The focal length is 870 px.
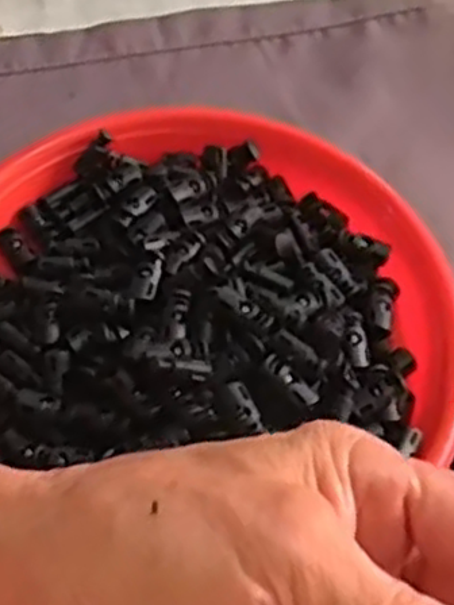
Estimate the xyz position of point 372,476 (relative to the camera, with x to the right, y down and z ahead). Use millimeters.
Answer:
(32, 38, 198)

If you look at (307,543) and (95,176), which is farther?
(95,176)

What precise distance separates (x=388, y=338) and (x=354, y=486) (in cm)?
23.6

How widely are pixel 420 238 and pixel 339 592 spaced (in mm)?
292

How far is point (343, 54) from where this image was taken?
530 millimetres

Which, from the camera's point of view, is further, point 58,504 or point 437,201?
point 437,201

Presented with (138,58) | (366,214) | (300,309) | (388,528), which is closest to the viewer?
(388,528)

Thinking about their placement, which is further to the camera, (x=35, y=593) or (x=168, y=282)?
(x=168, y=282)

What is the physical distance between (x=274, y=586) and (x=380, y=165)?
1.158 ft

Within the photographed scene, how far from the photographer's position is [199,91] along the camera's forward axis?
522mm

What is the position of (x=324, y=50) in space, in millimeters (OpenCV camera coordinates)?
(60, -155, 534)

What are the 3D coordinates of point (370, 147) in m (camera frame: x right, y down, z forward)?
(0.081, -0.087, 0.493)

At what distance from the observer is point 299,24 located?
0.54 metres

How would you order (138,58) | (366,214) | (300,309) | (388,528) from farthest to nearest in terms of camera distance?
(138,58) → (366,214) → (300,309) → (388,528)

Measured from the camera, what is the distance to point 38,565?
0.19 meters

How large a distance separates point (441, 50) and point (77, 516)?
424mm

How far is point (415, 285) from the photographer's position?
0.44 m

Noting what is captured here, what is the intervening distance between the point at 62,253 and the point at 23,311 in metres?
0.04

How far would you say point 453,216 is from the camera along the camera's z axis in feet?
1.56

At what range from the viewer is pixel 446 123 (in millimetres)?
499

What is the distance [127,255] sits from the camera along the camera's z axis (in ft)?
1.40

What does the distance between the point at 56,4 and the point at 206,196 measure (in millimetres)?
204

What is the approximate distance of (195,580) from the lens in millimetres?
174
